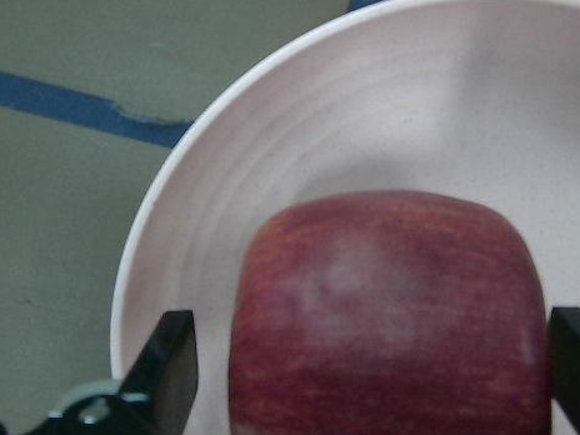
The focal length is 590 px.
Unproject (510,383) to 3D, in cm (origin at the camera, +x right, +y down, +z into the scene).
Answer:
(3.9, 2.9, 10.3)

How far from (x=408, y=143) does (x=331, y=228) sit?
59mm

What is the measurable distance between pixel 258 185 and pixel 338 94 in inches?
1.36

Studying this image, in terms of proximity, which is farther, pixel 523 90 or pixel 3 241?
pixel 3 241

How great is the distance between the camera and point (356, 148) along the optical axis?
0.550ft

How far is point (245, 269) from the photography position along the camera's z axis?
128 mm

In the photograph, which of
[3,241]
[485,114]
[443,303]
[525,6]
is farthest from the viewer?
[3,241]

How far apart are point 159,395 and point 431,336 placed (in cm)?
5.5

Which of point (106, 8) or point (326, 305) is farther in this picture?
point (106, 8)

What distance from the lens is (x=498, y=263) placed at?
11.0 cm

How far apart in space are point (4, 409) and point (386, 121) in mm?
157

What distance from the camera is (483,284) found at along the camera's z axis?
0.351 ft

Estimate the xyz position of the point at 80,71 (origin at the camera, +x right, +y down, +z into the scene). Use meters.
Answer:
(-0.061, -0.042, 0.172)

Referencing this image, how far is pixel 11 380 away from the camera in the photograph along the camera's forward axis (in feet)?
0.656

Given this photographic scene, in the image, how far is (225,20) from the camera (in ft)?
0.547

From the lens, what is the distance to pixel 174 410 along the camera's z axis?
13.0 centimetres

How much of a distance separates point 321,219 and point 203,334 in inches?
2.90

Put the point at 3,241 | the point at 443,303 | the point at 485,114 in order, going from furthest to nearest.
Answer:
the point at 3,241, the point at 485,114, the point at 443,303

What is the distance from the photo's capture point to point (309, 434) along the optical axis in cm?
10.9

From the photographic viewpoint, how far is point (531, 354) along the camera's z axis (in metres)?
0.105

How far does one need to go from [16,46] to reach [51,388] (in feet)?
0.358

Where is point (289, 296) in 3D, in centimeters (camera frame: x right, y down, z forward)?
(0.0, 1.5, 11.4)

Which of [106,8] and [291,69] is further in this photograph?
[106,8]
